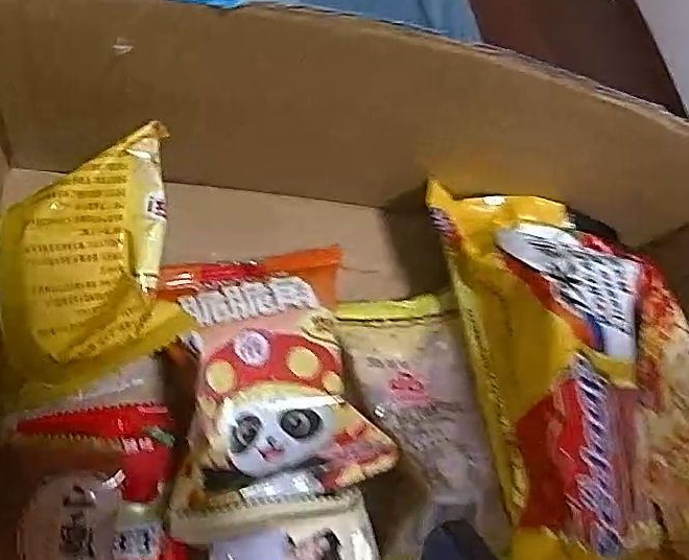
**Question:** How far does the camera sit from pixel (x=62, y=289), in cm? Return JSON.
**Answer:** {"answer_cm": 18}

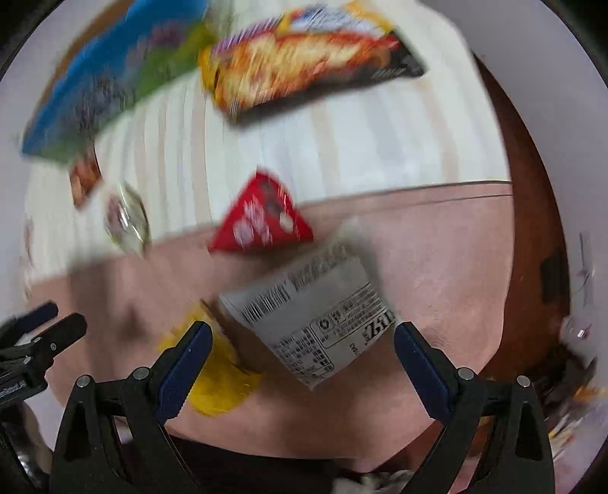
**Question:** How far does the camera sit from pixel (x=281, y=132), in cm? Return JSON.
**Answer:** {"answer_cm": 15}

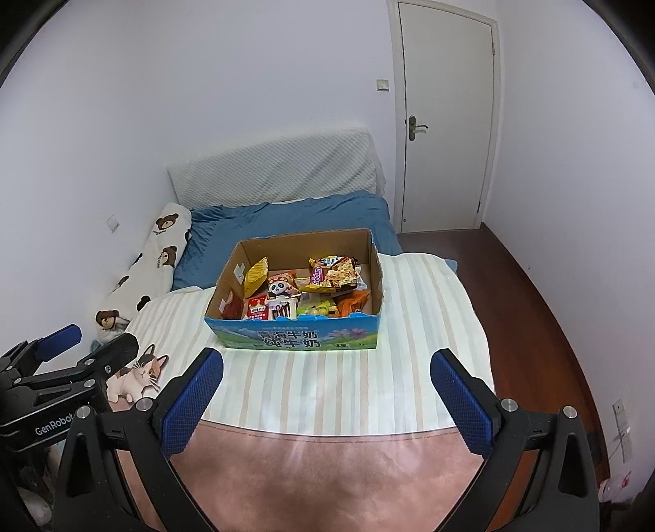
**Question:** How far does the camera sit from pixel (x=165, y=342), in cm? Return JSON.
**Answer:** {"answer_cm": 52}

